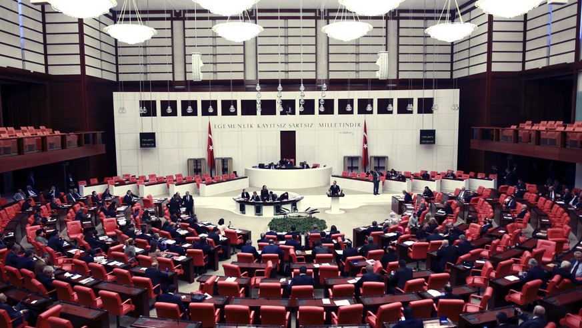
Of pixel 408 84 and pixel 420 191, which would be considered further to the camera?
pixel 408 84

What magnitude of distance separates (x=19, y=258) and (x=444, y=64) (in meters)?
26.6

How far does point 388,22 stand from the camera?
91.0 feet

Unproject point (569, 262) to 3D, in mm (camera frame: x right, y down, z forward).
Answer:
(5777, 2036, 8516)

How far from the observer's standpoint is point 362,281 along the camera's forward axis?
8094 millimetres

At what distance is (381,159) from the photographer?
27.5 metres

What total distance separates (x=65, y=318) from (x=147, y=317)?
1.54 m

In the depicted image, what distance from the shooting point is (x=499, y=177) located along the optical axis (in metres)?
23.6

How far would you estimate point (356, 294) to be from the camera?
843 centimetres

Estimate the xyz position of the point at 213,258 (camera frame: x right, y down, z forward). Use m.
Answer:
(-2.16, 2.62, 11.33)

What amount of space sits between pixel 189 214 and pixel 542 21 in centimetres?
2084

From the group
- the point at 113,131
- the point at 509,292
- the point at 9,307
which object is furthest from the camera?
the point at 113,131

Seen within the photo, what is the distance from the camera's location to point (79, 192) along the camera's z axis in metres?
21.4

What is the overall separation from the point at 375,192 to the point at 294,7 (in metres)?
13.7

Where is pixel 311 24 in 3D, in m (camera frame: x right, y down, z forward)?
(1.40, -9.41, 27.67)

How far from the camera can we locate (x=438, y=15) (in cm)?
2767

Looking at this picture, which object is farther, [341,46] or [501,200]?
[341,46]

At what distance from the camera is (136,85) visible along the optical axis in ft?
90.7

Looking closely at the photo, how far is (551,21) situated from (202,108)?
2043cm

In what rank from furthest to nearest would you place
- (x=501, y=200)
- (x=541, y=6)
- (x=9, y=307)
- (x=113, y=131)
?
(x=113, y=131)
(x=541, y=6)
(x=501, y=200)
(x=9, y=307)

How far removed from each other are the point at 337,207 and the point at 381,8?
11580mm

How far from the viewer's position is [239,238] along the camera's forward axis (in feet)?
42.9

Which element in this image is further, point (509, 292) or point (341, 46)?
point (341, 46)
